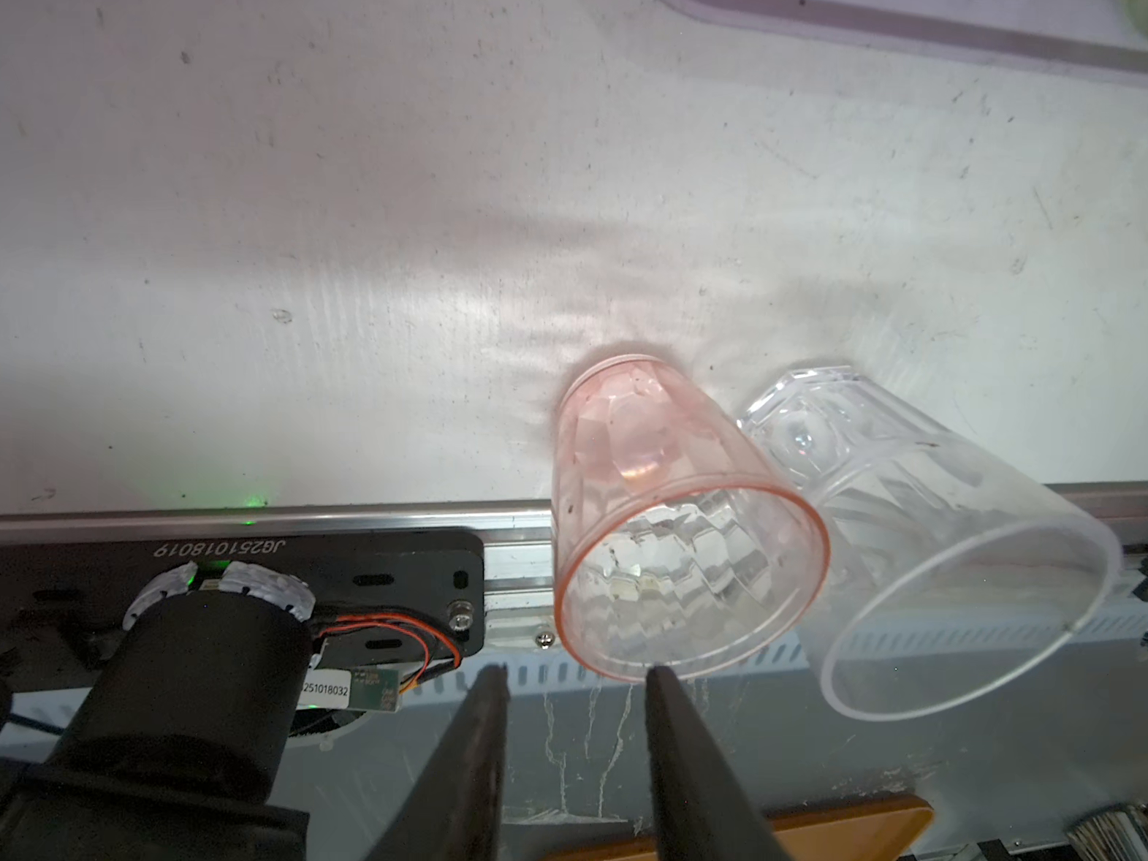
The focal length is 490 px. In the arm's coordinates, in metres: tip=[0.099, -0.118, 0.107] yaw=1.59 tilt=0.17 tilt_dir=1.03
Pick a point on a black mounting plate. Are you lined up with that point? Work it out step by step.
Black mounting plate: at (47, 598)
Where the gripper would land: (551, 579)
Gap right in the picture ≈ -0.181 m
Gap up in the picture ≈ -0.057 m
Picture right, in the arm's axes = (cos(yaw), sin(yaw)) = (cos(1.59), sin(1.59)) = (-0.019, 1.000)
Picture up, in the arm's axes = (-sin(yaw), cos(yaw)) = (-1.000, -0.019)
Move = gap right * picture right + gap up * picture up = -0.181 * (-0.019, 1.000) + (-0.057) * (-1.000, -0.019) = (0.060, -0.180) m
New position = tip + move = (0.099, -0.118) + (0.060, -0.180) = (0.159, -0.298) m
Distance to move = sqrt(0.060^2 + (-0.180)^2) = 0.190 m
Lined up (within 0.02 m)? 0.190 >= 0.02, so no
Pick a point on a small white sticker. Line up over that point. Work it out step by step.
Small white sticker: at (325, 683)
Where the gripper would land: (551, 579)
Gap right in the picture ≈ -0.099 m
Gap up in the picture ≈ -0.124 m
Picture right, in the arm's axes = (cos(yaw), sin(yaw)) = (cos(1.59), sin(1.59)) = (-0.019, 1.000)
Picture up, in the arm's axes = (-sin(yaw), cos(yaw)) = (-1.000, -0.019)
Move = gap right * picture right + gap up * picture up = -0.099 * (-0.019, 1.000) + (-0.124) * (-1.000, -0.019) = (0.126, -0.097) m
New position = tip + move = (0.099, -0.118) + (0.126, -0.097) = (0.225, -0.215) m
Distance to move = sqrt(0.126^2 + (-0.097)^2) = 0.159 m
Already lined up (within 0.02 m)? 0.159 >= 0.02, so no
